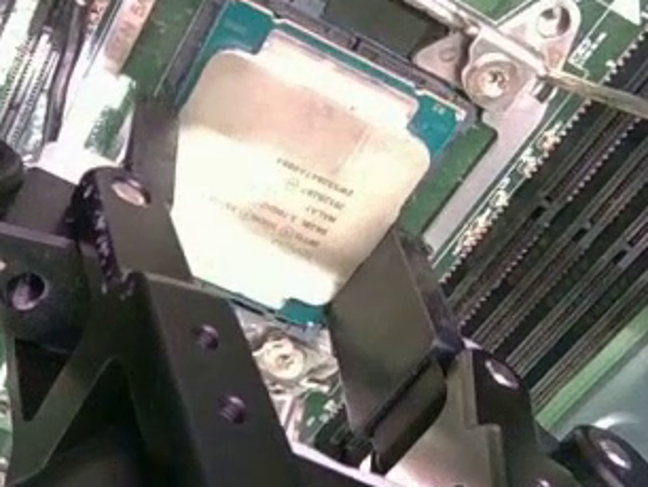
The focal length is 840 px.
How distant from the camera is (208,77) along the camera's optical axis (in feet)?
0.465

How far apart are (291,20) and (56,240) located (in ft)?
0.195

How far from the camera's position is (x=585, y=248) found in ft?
0.577

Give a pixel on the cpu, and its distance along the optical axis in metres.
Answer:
(303,161), 0.152 metres

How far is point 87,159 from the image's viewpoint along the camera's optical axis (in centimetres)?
15.3

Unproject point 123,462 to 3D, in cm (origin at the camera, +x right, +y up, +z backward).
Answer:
(-1.8, -2.0, -7.4)

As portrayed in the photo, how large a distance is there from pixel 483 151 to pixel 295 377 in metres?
0.061

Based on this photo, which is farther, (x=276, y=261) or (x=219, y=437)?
(x=276, y=261)

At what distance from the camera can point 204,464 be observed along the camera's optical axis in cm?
6.9

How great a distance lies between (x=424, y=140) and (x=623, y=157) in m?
0.040

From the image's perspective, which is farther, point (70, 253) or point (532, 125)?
point (532, 125)

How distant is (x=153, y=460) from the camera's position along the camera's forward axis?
7.4 centimetres

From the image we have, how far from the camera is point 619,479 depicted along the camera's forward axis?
0.113 meters

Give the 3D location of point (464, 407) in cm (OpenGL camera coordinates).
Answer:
(1.8, -2.2, -11.2)

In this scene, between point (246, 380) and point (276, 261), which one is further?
point (276, 261)

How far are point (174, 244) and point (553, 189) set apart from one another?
0.294 feet

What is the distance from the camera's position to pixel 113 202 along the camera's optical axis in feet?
0.351

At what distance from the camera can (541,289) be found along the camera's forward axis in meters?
0.180
